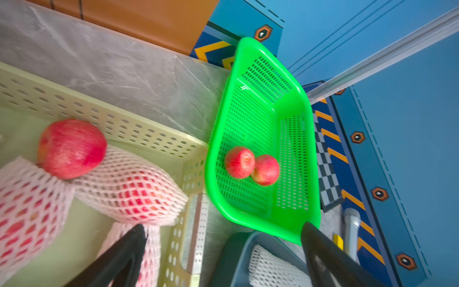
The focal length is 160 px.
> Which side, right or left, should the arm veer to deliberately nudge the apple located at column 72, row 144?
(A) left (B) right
(A) left
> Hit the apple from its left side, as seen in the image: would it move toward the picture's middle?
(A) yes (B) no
(A) yes
